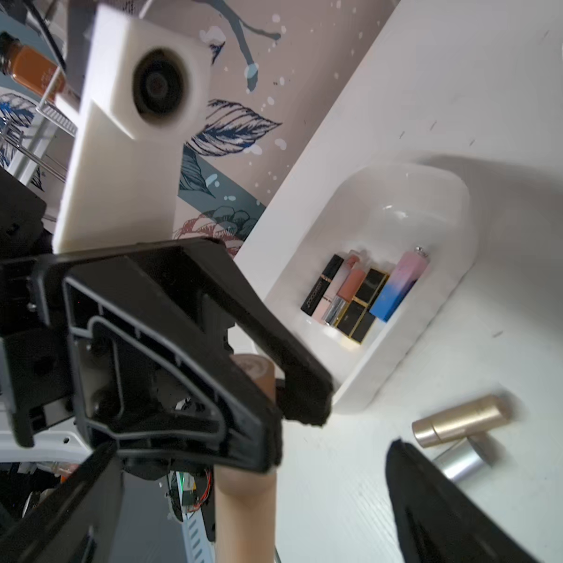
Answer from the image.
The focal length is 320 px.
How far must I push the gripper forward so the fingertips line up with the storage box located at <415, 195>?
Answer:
271 millimeters
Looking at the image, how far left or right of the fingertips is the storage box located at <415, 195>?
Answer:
right by 168 millimeters
